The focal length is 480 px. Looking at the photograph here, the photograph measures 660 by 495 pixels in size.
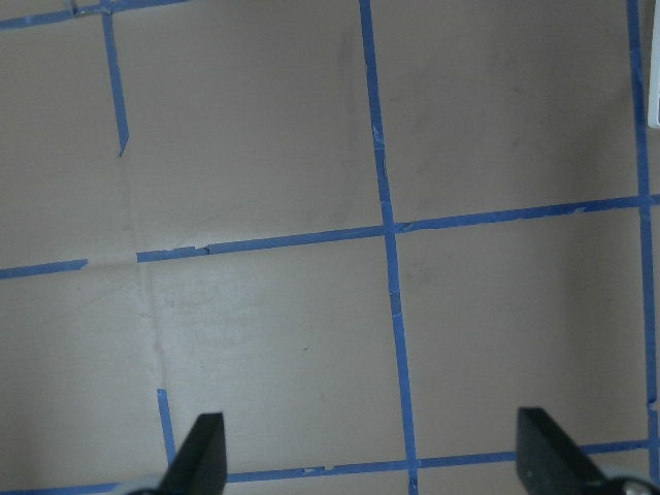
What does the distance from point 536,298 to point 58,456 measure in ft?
1.70

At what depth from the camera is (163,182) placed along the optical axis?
18.39 inches

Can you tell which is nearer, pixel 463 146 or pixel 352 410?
pixel 463 146

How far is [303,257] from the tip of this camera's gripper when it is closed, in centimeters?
31.4

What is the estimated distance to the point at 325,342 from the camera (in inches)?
18.76

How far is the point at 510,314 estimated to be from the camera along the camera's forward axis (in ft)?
1.52

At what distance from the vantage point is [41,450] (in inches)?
19.89

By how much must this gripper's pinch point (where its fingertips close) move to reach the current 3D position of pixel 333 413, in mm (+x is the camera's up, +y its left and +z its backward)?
(-109, 10, -323)

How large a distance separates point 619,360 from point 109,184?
1.721 ft

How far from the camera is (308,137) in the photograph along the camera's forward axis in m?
0.46

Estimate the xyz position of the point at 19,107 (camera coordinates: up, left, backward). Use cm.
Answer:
(13.7, 30.6, -46.6)

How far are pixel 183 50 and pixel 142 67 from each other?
42mm

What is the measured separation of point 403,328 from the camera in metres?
0.47

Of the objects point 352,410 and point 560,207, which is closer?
point 560,207

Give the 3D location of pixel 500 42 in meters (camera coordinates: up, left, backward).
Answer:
(0.187, -0.154, -0.437)

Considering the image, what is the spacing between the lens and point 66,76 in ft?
1.51

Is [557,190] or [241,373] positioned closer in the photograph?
[557,190]

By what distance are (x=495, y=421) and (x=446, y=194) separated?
0.23 m

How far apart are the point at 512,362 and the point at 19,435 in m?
0.52

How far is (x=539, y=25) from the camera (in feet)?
1.42

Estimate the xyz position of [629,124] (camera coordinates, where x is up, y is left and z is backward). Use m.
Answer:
(0.113, -0.273, -0.438)

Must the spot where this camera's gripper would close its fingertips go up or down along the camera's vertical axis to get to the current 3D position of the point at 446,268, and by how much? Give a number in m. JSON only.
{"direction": "up", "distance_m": 0.037}

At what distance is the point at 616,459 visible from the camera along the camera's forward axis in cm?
47.3

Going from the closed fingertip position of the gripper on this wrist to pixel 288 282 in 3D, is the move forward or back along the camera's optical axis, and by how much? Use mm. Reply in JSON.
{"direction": "forward", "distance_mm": 311}

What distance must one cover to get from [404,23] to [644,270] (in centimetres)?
32.3
